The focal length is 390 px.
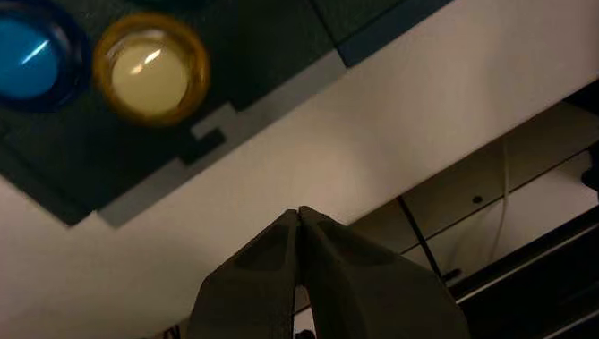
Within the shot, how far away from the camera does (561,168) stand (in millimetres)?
412

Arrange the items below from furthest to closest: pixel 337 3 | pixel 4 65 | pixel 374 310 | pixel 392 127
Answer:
pixel 392 127 > pixel 337 3 > pixel 4 65 > pixel 374 310

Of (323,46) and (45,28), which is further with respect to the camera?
(323,46)

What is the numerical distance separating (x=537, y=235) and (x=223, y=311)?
18.49 inches

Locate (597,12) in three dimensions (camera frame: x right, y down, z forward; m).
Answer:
(0.180, -0.096, 0.242)

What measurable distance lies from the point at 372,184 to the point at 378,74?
7.8cm

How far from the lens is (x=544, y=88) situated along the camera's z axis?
0.863 feet

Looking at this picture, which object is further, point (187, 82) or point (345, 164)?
point (345, 164)

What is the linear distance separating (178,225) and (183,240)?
0.50 inches

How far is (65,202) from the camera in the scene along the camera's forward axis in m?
0.127

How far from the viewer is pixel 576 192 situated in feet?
1.412

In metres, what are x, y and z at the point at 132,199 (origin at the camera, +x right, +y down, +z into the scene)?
(-0.059, 0.010, 0.133)

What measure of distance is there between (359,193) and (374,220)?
0.568 feet

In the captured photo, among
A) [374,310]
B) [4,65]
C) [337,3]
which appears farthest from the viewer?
[337,3]

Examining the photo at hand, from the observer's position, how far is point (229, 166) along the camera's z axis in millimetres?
237

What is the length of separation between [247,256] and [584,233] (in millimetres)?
333

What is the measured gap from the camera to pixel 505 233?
0.436 m

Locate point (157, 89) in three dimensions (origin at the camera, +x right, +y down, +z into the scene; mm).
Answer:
(-41, -23, 108)

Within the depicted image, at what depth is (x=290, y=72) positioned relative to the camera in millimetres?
124

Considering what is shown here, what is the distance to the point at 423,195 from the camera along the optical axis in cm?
43.4

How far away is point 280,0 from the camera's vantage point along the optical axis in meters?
0.112

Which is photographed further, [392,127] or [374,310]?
[392,127]

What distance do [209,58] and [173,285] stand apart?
0.209m
